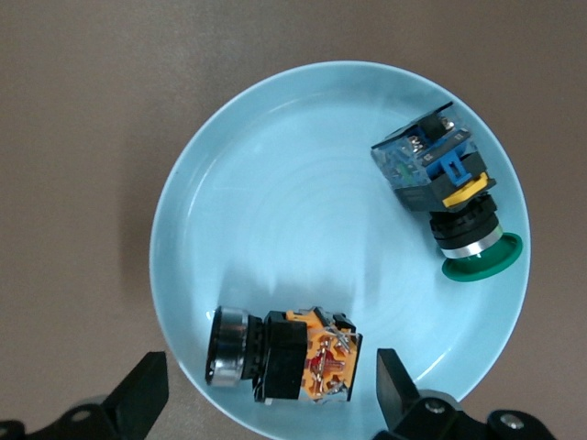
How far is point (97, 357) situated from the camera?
17.3cm

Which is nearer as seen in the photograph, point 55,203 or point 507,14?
point 55,203

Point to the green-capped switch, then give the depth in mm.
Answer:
(444, 196), 156 mm

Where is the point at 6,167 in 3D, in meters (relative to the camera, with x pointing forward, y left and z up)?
(0.161, 0.132, 0.026)

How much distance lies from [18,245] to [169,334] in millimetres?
83

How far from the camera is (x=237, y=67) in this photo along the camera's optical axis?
172 mm

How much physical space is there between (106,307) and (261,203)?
0.299ft

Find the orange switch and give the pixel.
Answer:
[285,356]

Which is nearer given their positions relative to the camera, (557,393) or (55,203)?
(55,203)

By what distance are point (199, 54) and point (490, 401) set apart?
0.815 feet

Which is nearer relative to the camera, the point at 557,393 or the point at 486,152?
the point at 486,152

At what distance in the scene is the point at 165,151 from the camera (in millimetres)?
171

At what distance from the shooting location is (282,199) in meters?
0.178

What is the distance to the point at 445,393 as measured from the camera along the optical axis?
18.3 centimetres

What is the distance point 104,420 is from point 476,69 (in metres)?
0.226

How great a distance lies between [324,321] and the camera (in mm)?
173

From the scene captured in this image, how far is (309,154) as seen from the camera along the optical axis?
178 millimetres

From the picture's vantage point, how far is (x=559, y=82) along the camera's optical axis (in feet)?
0.649

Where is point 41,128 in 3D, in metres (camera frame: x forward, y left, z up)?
(0.162, 0.117, 0.044)
